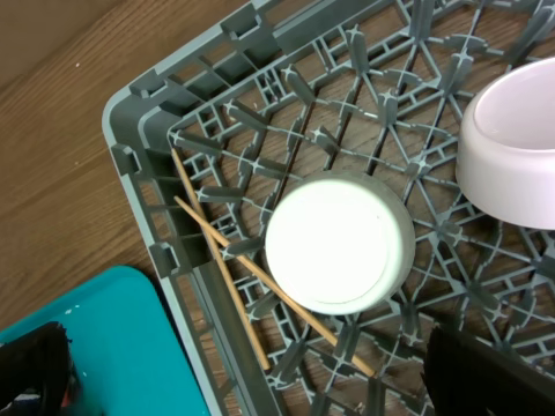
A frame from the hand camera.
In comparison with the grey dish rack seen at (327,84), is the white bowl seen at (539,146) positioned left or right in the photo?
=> right
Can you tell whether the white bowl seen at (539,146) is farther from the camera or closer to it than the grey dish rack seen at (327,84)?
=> closer
